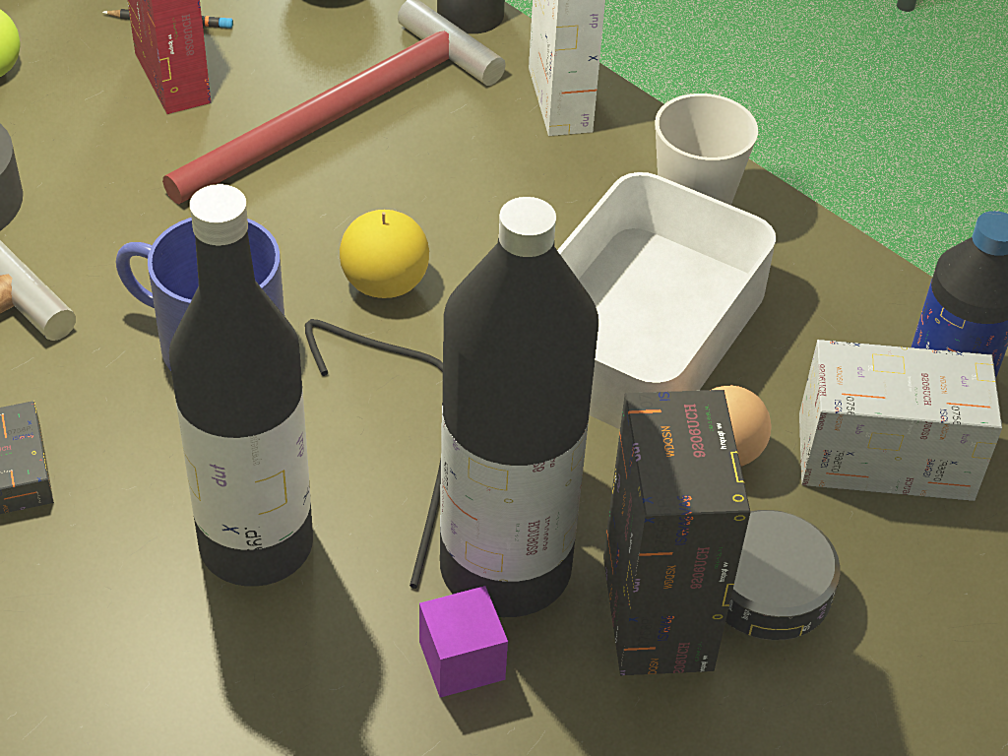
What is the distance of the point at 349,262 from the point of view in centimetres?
129.1

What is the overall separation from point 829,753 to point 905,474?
0.714 feet

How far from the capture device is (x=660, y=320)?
4.317ft

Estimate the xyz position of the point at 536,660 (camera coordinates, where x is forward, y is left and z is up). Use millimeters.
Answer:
(1115, -21, -179)

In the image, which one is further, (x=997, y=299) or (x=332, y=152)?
(x=332, y=152)

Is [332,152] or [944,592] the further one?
[332,152]

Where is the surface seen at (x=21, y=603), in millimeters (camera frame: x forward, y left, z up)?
(1129, 310, -145)

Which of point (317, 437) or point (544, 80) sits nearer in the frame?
point (317, 437)

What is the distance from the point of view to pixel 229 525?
3.599 ft

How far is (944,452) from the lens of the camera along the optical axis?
3.867 ft

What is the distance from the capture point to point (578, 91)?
4.682 feet

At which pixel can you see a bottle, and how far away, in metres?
(970,294), 1.192 metres

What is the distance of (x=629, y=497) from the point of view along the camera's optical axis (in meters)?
1.043

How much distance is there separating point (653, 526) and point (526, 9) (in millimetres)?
1731

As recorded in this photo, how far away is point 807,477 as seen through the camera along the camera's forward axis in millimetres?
1211

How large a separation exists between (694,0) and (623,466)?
170.3 centimetres

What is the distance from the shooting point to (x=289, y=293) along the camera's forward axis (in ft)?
4.345

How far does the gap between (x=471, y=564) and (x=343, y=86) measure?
51.2 centimetres
